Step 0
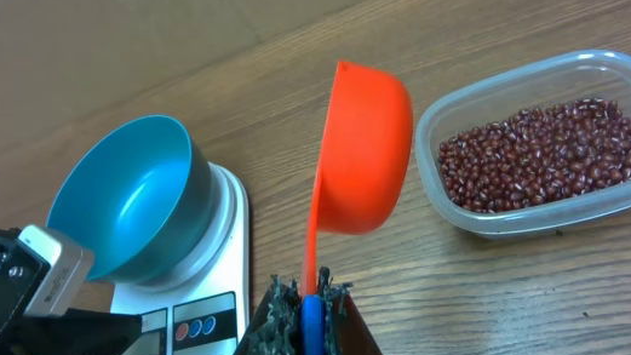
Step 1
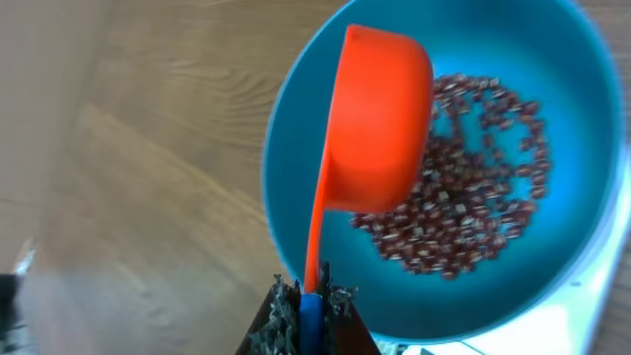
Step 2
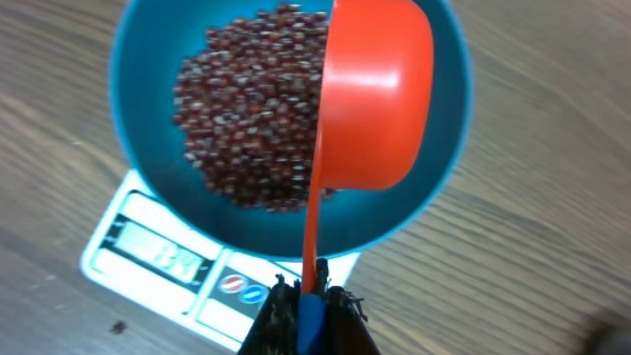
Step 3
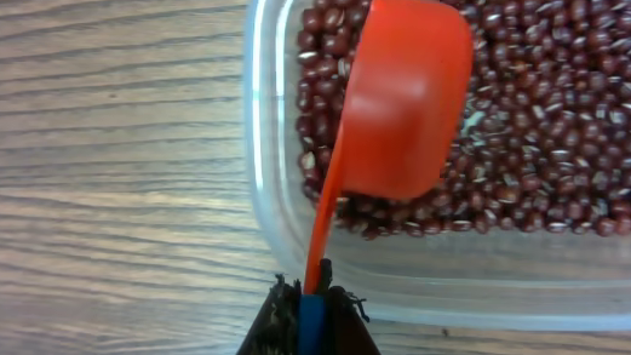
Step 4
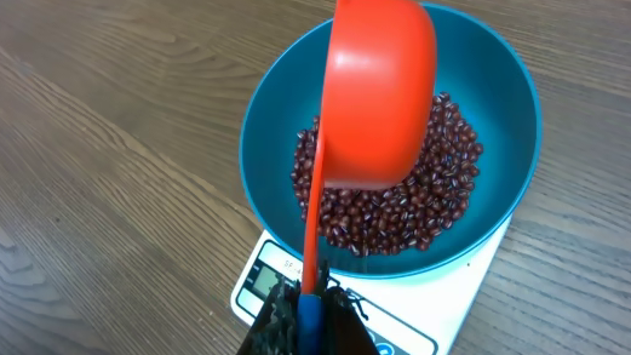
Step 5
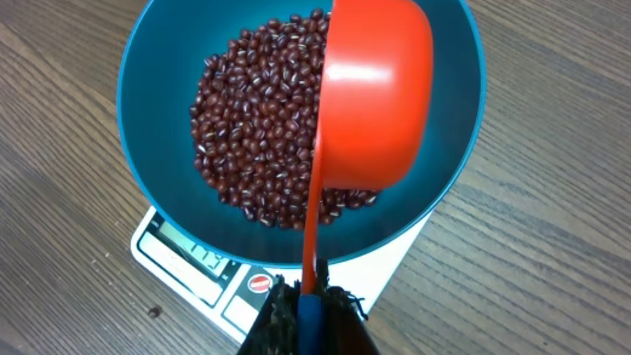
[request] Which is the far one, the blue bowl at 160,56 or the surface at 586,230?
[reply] I think the surface at 586,230.
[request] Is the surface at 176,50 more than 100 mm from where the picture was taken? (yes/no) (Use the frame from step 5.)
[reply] yes
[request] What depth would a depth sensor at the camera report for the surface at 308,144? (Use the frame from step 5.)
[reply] Somewhere near 215 mm.
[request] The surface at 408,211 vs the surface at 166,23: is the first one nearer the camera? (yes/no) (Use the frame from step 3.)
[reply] yes
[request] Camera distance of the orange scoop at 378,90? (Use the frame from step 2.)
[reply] 102 mm.
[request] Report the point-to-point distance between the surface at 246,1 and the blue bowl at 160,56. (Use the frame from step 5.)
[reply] Estimated: 59 mm.
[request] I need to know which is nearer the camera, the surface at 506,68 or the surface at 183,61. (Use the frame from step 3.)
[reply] It's the surface at 506,68.
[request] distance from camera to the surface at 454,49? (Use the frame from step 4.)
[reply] 241 mm or so.
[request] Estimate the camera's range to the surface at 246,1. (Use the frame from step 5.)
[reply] About 221 mm from the camera.
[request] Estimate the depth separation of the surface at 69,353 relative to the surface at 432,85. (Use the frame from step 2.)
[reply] Approximately 40 mm.
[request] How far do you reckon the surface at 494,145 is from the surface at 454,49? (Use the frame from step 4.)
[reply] Approximately 65 mm.
